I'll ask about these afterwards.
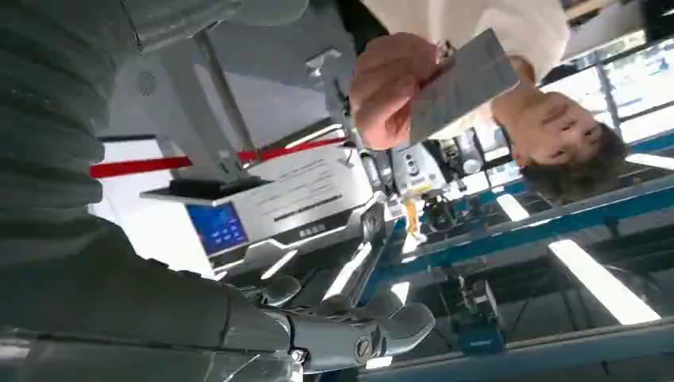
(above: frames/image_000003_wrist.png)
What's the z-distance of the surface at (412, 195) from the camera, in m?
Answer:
1.74
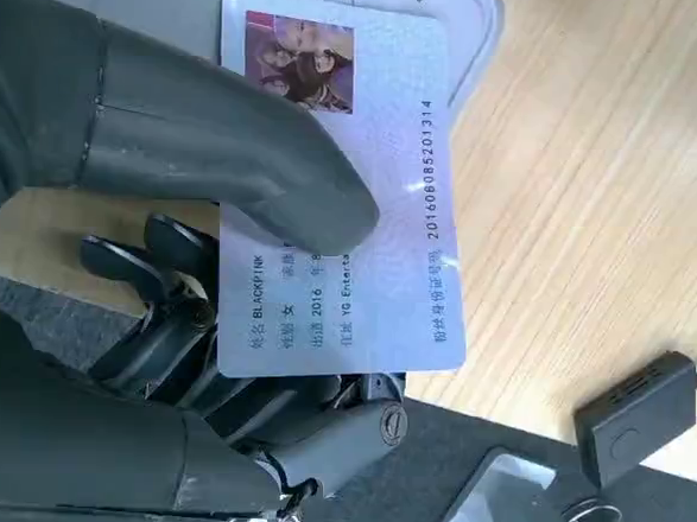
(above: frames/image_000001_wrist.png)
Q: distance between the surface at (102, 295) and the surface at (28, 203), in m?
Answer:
0.03
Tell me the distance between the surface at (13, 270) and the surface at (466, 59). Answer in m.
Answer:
0.15
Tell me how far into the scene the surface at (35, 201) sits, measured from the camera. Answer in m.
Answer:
0.14
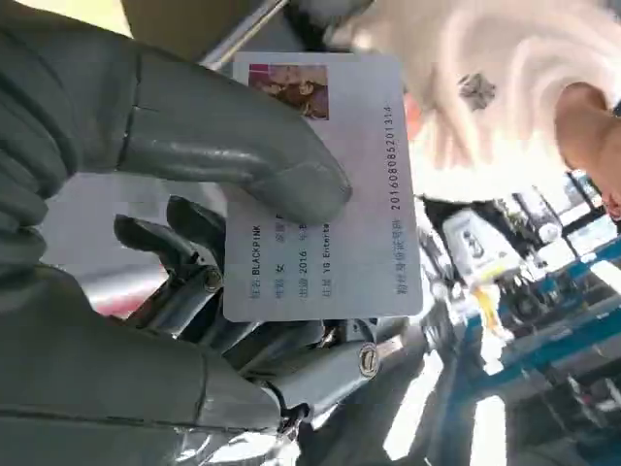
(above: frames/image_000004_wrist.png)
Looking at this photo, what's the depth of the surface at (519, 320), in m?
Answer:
1.70
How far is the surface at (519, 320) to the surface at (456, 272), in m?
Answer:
0.38
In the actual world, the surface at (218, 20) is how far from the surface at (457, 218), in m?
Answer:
1.30
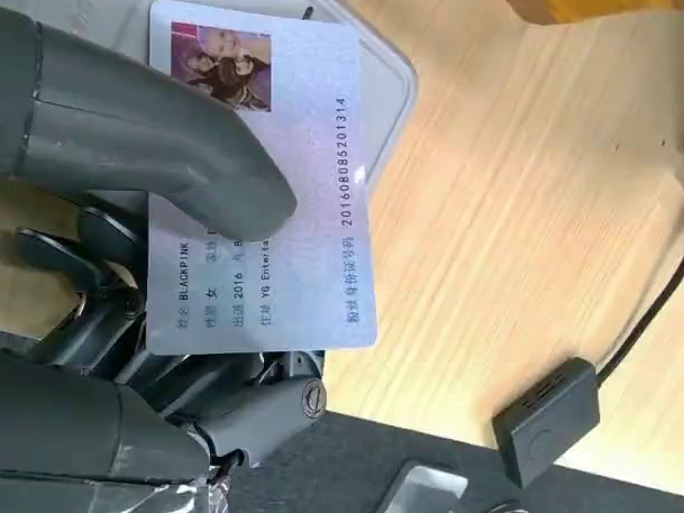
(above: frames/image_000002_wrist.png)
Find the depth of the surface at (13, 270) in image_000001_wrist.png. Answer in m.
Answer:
0.15
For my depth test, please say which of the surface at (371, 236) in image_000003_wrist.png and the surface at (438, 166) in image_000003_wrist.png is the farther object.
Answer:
surface at (371, 236) in image_000003_wrist.png
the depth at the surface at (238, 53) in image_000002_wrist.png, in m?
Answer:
0.14
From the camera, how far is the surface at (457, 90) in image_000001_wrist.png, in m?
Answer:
0.17
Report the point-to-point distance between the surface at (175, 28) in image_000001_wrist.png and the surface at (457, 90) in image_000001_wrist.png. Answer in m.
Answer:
0.09
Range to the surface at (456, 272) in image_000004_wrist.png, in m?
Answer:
1.63
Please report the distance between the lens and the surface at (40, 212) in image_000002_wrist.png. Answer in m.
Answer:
0.14
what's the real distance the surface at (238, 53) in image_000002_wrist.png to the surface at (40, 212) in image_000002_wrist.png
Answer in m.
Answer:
0.08
